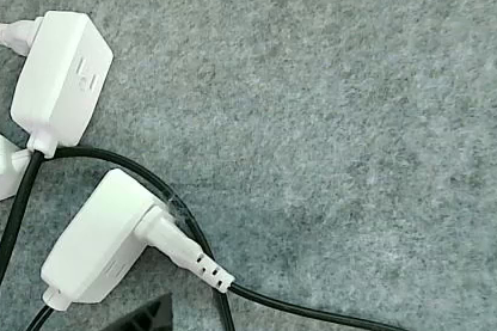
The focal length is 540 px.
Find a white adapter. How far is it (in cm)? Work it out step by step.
Location: (62, 77)
Edge pixels: (36, 19), (82, 135)
Size in the image = sqrt((82 - 36)^2 + (135 - 19)^2) = 125 px
Physical size: about 4.9 cm
Distance = focal length * physical size / size in the image = 540 * 4.9 / 125 = 21.2 cm
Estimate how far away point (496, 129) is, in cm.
18.6
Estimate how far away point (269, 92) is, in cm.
21.2
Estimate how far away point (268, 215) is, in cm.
20.3
